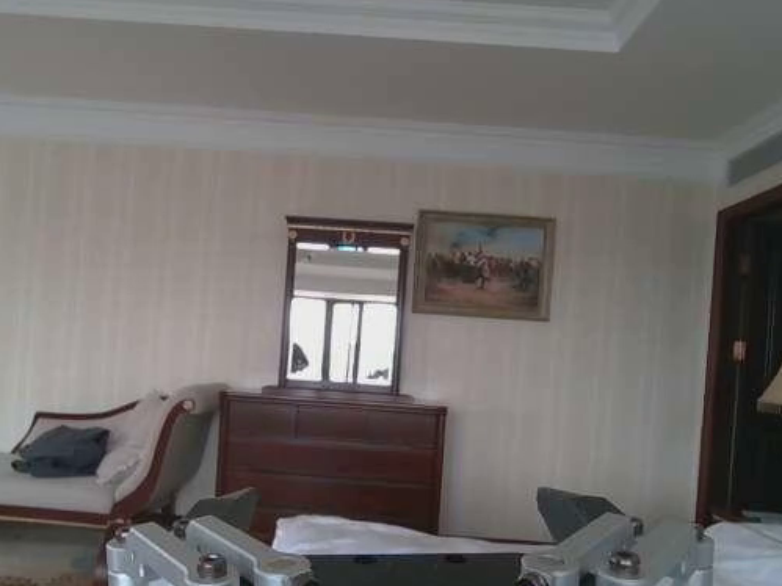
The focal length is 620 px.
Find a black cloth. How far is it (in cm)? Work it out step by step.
Pixel: (68, 452)
Edge pixels: (19, 451), (105, 451)
Size in pixels = 105 - 19 = 86 px
Physical size ≈ 40.6 cm
Distance from the camera = focal length * physical size / size in pixels = 620 * 40.6 / 86 = 292.7 cm
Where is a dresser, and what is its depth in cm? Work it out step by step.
Pixel: (333, 453)
Edge pixels: (218, 462), (440, 474)
Size in pixels = sqrt((440 - 218)^2 + (474 - 462)^2) = 222 px
Physical size ≈ 113.0 cm
Distance from the camera = focal length * physical size / size in pixels = 620 * 113.0 / 222 = 315.6 cm
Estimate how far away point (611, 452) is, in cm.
360.5
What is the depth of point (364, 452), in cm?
315.2
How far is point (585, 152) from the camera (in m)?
3.60
